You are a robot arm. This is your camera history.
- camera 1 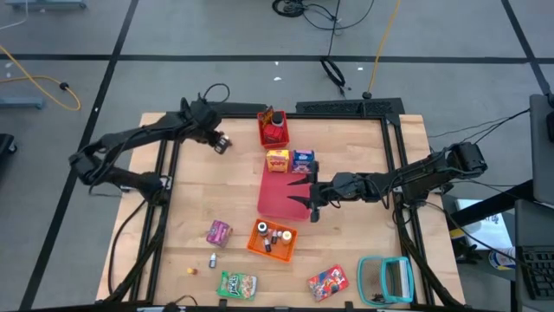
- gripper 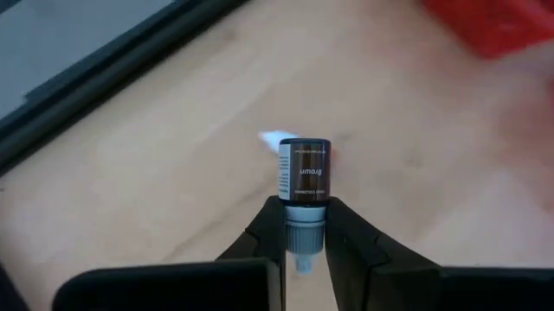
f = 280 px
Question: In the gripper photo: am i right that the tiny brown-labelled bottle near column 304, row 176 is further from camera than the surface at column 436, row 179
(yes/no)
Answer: No

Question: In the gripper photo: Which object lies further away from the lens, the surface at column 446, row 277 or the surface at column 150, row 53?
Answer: The surface at column 150, row 53

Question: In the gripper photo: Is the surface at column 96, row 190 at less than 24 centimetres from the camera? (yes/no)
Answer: Yes

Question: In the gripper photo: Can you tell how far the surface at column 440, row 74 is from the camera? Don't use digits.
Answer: Twenty centimetres

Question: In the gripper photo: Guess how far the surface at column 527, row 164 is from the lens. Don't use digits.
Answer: Nineteen centimetres

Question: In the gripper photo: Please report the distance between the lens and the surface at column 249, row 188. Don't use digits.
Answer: Nineteen centimetres

